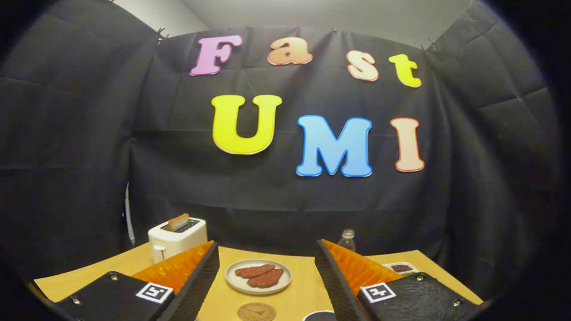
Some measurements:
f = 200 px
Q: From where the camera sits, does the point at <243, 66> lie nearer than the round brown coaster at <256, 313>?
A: nope
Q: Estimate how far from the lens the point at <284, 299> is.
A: about 40.1 cm
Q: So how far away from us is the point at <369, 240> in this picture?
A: about 78.7 cm
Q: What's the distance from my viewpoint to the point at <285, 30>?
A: about 93.9 cm
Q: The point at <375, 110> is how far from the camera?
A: about 86.8 cm
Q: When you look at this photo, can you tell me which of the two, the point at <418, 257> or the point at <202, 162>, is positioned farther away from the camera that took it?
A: the point at <202, 162>
